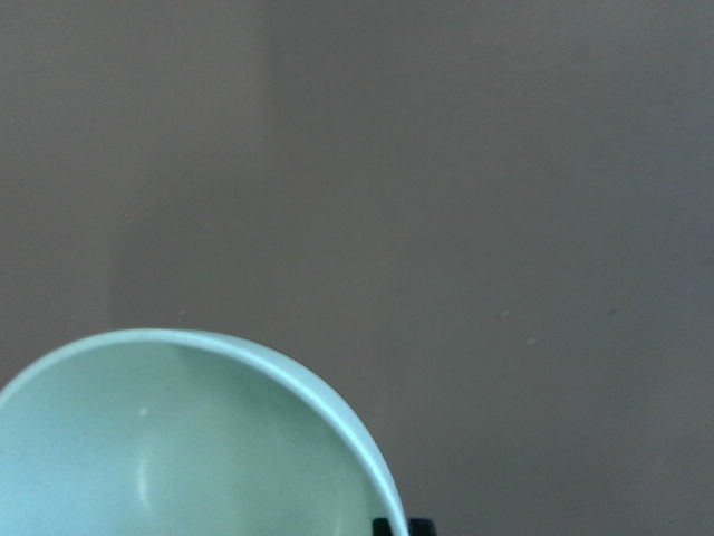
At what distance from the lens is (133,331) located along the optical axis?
0.865 feet

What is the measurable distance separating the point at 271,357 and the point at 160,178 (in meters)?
0.119

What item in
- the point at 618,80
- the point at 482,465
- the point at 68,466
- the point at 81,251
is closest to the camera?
the point at 68,466

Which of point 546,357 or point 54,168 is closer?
point 546,357

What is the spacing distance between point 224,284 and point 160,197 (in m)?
0.054

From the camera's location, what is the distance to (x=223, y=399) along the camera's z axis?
0.185 meters

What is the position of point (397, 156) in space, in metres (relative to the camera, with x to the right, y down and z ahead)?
(0.017, -0.048, 0.224)

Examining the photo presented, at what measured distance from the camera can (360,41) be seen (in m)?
0.226

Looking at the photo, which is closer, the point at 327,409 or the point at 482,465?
the point at 327,409

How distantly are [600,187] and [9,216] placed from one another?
0.962ft

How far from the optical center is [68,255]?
0.885ft

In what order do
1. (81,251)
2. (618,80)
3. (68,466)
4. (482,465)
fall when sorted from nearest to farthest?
(68,466) < (618,80) < (482,465) < (81,251)

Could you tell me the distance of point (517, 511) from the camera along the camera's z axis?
22.0 centimetres

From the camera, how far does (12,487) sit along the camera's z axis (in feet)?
0.544

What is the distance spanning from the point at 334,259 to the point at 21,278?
0.579 ft

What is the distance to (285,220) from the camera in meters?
0.239

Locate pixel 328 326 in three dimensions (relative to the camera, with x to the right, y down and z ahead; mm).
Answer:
(-14, 28, 237)

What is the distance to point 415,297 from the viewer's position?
22.6 centimetres

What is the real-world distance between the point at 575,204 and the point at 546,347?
0.195ft

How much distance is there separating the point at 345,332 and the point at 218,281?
67 millimetres

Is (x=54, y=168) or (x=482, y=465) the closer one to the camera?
(x=482, y=465)

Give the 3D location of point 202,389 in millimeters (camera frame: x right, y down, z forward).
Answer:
(-56, 44, 185)

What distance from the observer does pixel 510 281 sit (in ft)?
0.706
